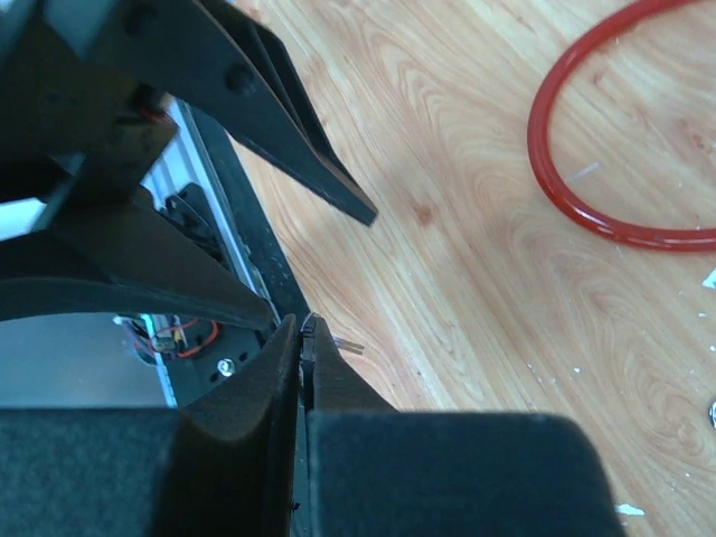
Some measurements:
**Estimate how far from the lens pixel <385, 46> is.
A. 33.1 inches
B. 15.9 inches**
B

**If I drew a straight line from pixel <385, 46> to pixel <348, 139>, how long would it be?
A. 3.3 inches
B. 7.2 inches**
A

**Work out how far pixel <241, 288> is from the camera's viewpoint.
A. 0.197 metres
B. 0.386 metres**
A

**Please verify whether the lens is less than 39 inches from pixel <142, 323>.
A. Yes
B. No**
A

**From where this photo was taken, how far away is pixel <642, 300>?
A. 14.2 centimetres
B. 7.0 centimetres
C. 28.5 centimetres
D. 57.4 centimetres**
C

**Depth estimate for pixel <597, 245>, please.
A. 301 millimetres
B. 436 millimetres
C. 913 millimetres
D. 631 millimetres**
A

